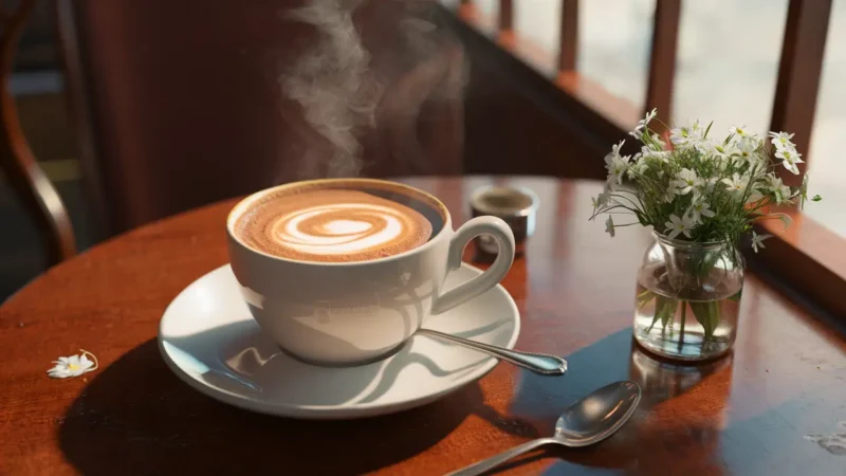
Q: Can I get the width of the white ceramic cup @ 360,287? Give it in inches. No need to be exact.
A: 3 in.
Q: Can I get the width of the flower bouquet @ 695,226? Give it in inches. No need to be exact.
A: 4 in.
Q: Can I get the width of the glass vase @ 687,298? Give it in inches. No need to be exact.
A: 2 in.
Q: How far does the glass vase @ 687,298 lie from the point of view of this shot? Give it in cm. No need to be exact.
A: 57 cm.
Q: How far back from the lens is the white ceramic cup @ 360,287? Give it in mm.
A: 528 mm.
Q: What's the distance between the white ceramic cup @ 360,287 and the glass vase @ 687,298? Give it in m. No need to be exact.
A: 0.16 m.
